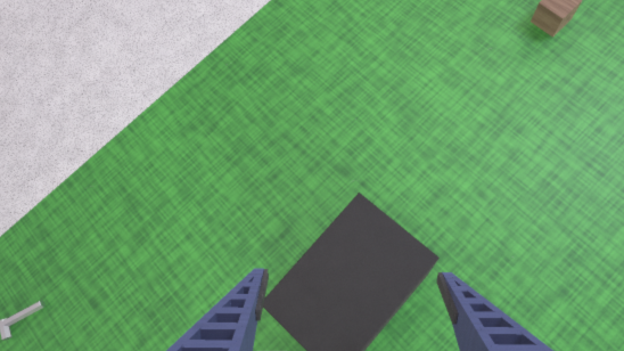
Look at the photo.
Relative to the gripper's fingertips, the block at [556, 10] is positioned 175 mm right, 95 mm up and 222 mm forward.
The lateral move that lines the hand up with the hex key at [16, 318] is 264 mm left.
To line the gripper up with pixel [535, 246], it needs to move 143 mm right.
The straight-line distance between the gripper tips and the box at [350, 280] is 57 mm.
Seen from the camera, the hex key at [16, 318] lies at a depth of 354 mm.
